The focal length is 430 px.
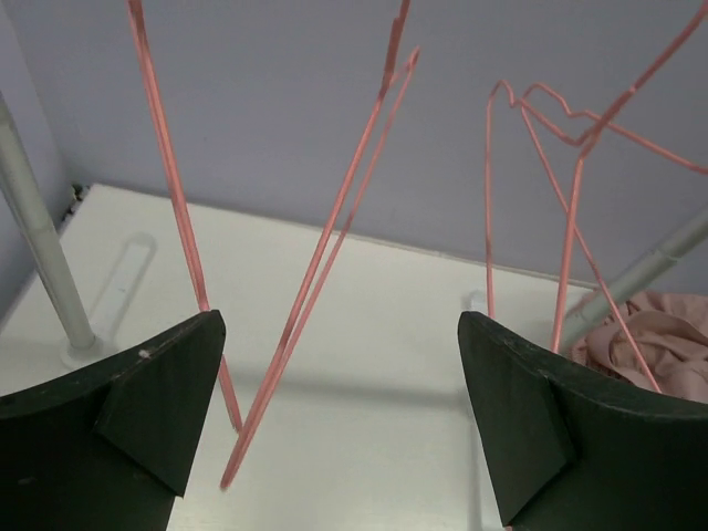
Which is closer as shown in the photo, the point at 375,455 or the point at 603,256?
the point at 375,455

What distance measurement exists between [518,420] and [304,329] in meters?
0.545

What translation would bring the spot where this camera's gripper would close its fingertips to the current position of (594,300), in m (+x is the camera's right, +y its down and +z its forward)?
(0.233, 0.011, 0.262)

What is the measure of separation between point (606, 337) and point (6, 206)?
2.503 feet

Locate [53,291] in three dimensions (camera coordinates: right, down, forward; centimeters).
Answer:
(-28.0, 1.8, 39.5)

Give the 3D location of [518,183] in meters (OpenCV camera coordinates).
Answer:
(0.245, -0.135, 0.656)

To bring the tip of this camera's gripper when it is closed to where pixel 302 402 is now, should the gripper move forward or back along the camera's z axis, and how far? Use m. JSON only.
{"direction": "forward", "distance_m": 0.412}

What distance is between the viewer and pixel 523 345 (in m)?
0.106

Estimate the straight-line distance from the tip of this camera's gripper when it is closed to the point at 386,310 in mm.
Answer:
538

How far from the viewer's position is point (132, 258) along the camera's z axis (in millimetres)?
608

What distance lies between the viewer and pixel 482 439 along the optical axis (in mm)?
123

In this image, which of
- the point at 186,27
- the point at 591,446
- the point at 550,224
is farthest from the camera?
the point at 550,224

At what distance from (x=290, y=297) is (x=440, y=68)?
37.4 centimetres

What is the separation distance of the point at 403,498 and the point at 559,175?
1.638ft

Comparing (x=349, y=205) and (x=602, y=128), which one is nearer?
(x=602, y=128)

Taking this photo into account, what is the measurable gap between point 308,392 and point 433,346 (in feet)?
0.681

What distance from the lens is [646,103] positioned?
1.787ft

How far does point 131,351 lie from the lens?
10.5 cm

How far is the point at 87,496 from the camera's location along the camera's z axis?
0.076 meters

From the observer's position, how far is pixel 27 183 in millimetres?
301

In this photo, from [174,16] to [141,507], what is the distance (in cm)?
55.1

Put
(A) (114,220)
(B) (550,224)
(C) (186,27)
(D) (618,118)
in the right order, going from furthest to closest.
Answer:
(B) (550,224) → (A) (114,220) → (D) (618,118) → (C) (186,27)

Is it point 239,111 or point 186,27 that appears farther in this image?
point 239,111

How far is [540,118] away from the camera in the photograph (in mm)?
571

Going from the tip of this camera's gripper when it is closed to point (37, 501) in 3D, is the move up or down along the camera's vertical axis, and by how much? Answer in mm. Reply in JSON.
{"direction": "down", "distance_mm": 19}

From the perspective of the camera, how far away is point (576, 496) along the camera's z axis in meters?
0.072

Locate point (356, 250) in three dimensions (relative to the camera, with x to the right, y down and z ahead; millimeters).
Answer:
(-1, -36, 741)
